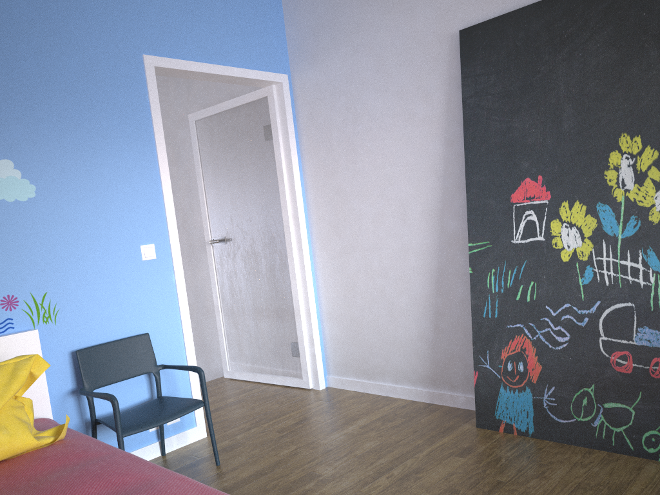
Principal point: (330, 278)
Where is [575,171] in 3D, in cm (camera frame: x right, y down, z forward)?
(108, -47, 252)

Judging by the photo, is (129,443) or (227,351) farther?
(227,351)

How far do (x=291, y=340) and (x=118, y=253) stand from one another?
1.48m

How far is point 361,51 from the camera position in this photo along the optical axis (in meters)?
3.36

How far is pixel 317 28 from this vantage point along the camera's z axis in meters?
3.57

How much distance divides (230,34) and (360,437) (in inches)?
97.4

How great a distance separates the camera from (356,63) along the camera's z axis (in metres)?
3.40

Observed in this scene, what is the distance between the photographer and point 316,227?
384 cm

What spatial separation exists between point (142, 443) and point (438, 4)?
9.08ft

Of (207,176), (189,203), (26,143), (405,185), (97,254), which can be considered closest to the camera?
(26,143)

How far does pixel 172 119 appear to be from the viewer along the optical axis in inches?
191

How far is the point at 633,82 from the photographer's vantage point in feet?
7.66

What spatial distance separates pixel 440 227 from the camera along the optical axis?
317 centimetres

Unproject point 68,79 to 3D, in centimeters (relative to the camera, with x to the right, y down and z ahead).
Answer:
(-126, -96, 276)

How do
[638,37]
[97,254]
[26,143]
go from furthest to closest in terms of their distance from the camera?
[97,254], [26,143], [638,37]

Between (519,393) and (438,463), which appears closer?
(438,463)

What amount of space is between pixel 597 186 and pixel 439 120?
3.12 ft

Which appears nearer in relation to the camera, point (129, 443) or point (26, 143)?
point (26, 143)

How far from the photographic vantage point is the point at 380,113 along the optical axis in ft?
10.9

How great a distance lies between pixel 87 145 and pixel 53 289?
2.38ft

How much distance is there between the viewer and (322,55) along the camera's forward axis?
11.7 feet

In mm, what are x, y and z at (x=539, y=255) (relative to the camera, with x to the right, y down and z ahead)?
(972, -108, 2651)

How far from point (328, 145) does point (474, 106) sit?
1090 mm
